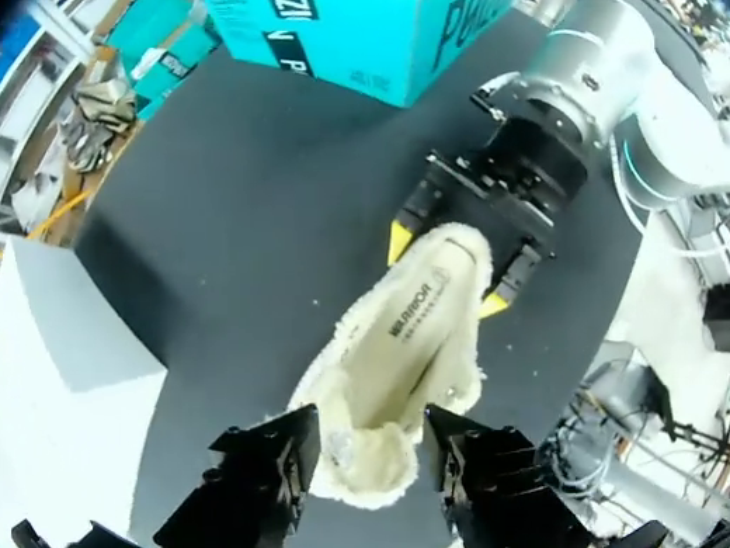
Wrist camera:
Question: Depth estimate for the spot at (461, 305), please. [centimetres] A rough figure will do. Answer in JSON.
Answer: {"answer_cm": 24}

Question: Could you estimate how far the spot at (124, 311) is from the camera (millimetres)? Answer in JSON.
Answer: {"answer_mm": 280}

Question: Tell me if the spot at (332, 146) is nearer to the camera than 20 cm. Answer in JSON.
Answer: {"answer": false}

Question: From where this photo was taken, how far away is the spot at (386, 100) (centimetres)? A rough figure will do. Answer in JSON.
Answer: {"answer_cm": 29}

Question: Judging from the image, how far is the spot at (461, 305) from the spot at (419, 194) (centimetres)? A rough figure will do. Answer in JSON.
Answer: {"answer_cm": 10}

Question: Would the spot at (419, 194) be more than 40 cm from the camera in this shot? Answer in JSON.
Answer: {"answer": false}

